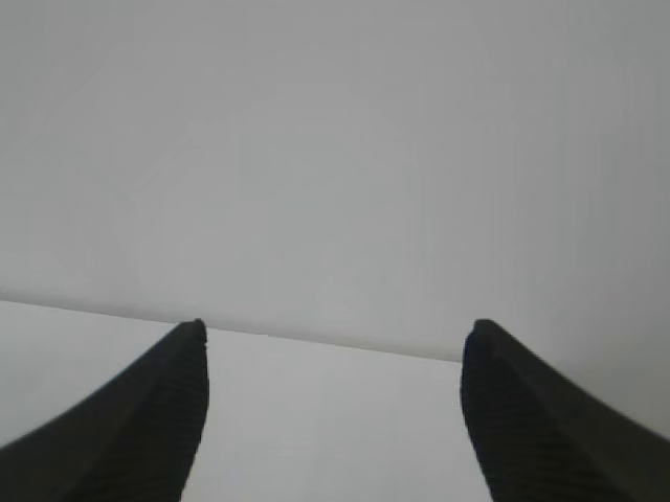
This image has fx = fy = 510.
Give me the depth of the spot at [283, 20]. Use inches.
17.7 in.
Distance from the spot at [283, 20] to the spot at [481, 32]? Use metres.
0.169 m.
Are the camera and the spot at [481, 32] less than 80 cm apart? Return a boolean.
True
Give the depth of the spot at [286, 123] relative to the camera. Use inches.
20.1 in.
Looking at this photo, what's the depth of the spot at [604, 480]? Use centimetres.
6.5 cm.
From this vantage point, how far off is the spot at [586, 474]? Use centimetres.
6.9 cm.
